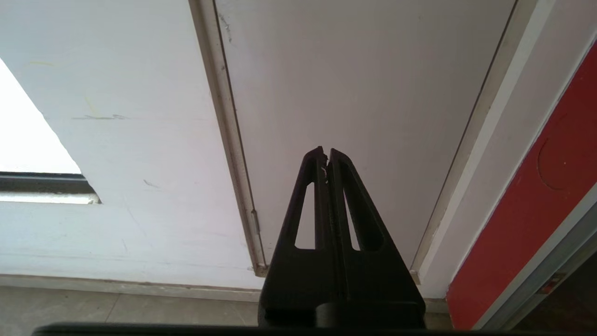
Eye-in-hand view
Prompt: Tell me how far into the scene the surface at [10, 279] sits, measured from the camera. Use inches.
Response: about 47 inches

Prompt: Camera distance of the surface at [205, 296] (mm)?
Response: about 1137 millimetres

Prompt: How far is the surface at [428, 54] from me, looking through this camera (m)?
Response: about 0.55 metres

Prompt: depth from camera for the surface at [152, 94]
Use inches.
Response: about 24 inches

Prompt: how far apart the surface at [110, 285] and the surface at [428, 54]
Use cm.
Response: about 131 centimetres

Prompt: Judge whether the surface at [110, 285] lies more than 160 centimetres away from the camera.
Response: no

